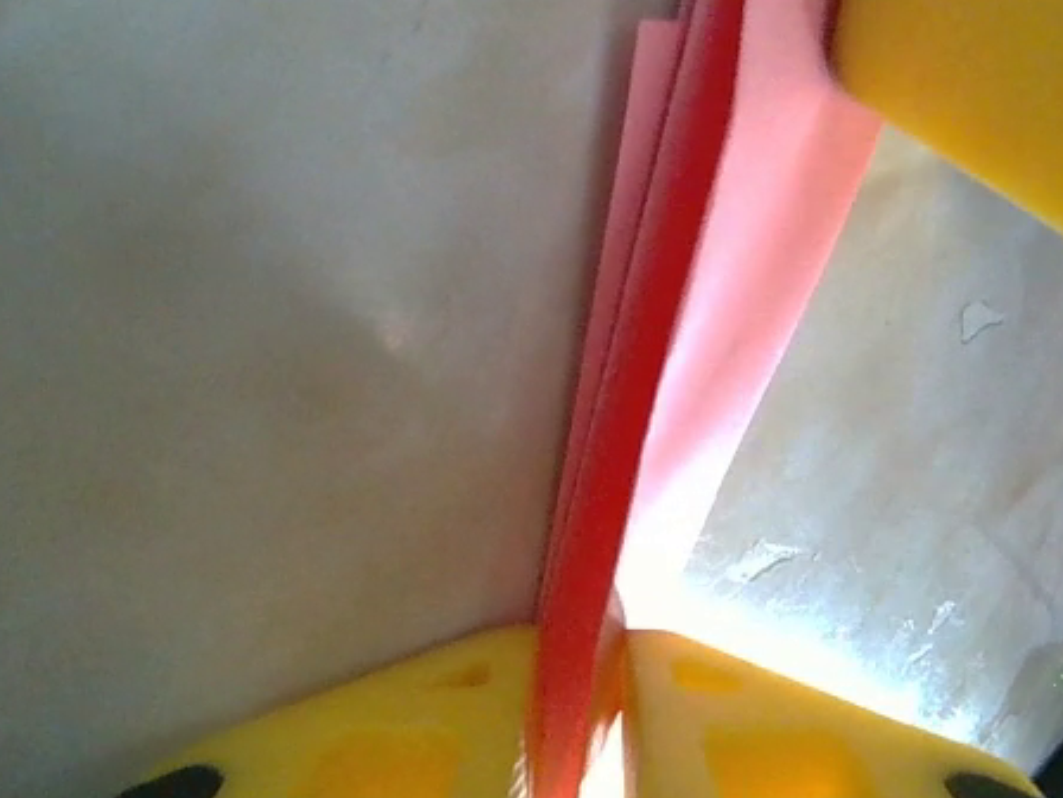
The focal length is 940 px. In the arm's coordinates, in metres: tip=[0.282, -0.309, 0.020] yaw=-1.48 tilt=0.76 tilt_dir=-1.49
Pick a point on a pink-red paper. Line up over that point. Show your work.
Pink-red paper: at (746, 148)
Going straight down, the gripper lands at: (583, 674)
Gap right in the picture ~ 0.023 m
Gap up in the picture ~ 0.049 m
Picture right, in the arm's axes = (cos(yaw), sin(yaw)) = (cos(-1.48), sin(-1.48)) = (0.091, -0.996)
Picture up, in the arm's axes = (-sin(yaw), cos(yaw)) = (0.996, 0.091)
Move = gap right * picture right + gap up * picture up = 0.023 * (0.091, -0.996) + 0.049 * (0.996, 0.091) = (0.051, -0.018) m
Target = tip + move = (0.282, -0.309) + (0.051, -0.018) = (0.333, -0.327) m
Distance to move = sqrt(0.051**2 + (-0.018)**2) = 0.054 m
Lined up before the move (within 0.02 m)? 0.054 >= 0.02, so no
